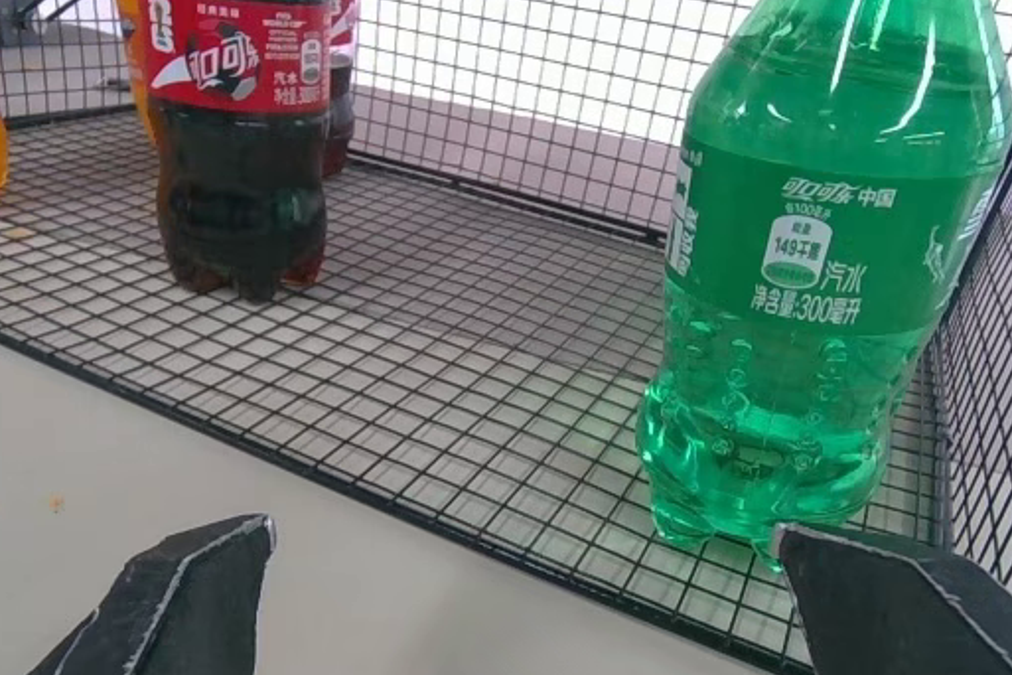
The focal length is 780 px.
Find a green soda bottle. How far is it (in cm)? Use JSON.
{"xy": [851, 125], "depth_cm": 14.5}
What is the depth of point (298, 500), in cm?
20.1
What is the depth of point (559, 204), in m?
0.424
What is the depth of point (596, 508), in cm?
21.3
